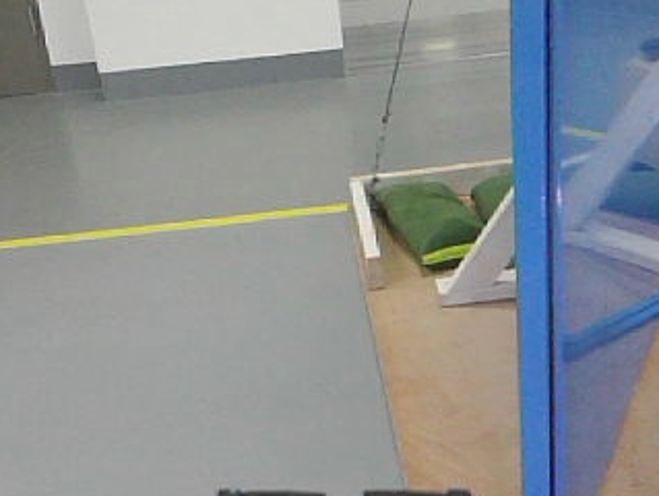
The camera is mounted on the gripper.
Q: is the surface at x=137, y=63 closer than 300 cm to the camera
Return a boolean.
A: False
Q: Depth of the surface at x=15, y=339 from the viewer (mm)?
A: About 2278 mm
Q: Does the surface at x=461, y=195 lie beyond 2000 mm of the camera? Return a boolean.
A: True
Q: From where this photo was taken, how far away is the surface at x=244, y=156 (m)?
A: About 3.343 m
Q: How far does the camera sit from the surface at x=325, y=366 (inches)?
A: About 79.5 in
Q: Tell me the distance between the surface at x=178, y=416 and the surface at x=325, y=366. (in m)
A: About 0.309 m
